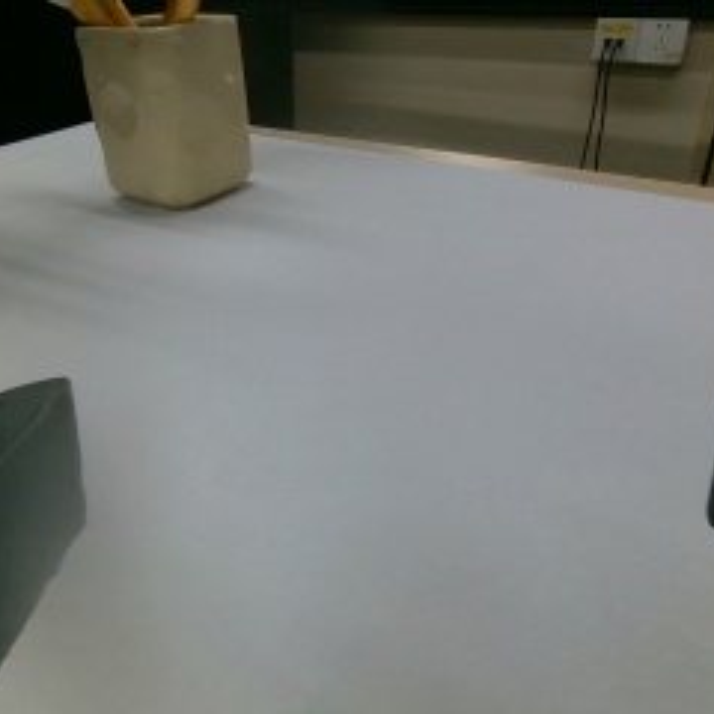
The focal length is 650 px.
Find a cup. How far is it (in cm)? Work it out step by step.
Position in the image: (165, 105)
Edges: (91, 109), (244, 89)
Span in pixels = √((244 - 91)² + (109 - 89)²) = 154 px
True span ≈ 9.9 cm
Depth = focal length · true span / span in pixels = 650 · 9.9 / 154 = 41.8 cm
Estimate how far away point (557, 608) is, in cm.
15.8
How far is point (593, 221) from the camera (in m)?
0.373
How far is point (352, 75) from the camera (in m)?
1.600
